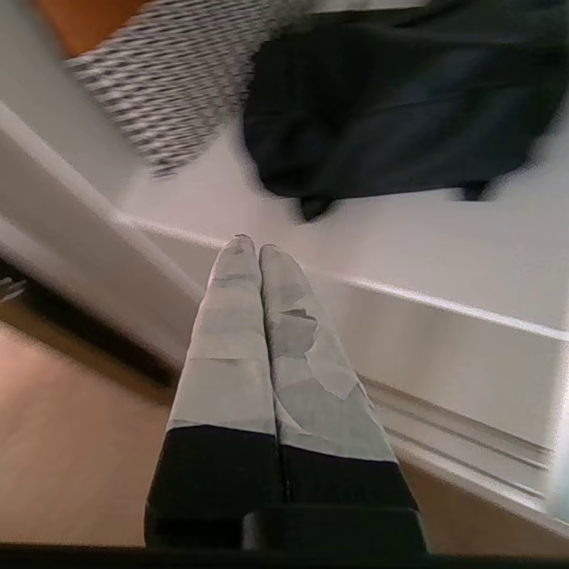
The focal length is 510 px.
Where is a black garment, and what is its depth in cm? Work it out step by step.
Location: (404, 97)
Opposite edges: (244, 124), (566, 86)
Size in pixels = √((566 − 244)² + (124 − 86)²) = 324 px
Physical size ≈ 32.5 cm
Depth = focal length × physical size / size in pixels = 510 × 32.5 / 324 = 51.2 cm
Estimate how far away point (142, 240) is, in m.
0.842
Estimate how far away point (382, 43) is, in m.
0.510
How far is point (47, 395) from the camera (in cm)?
142.3
